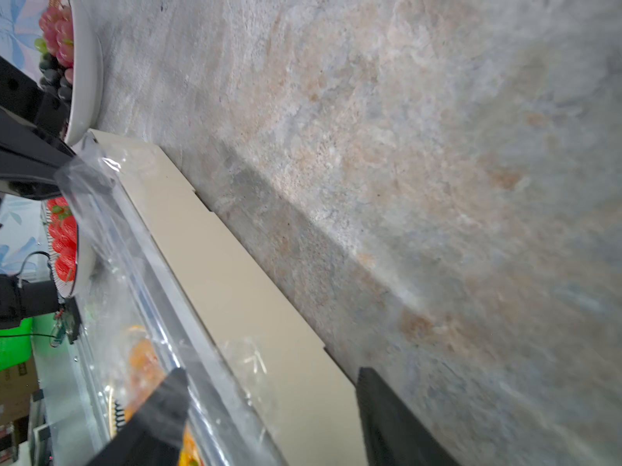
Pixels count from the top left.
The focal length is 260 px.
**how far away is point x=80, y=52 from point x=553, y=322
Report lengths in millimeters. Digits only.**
445

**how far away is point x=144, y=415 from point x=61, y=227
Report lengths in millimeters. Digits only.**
378

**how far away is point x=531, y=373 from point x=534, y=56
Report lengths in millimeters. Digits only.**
102

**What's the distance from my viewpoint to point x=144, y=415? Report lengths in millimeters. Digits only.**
66

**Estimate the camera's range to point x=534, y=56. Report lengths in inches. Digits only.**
3.9

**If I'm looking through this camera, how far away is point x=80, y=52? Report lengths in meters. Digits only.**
0.269

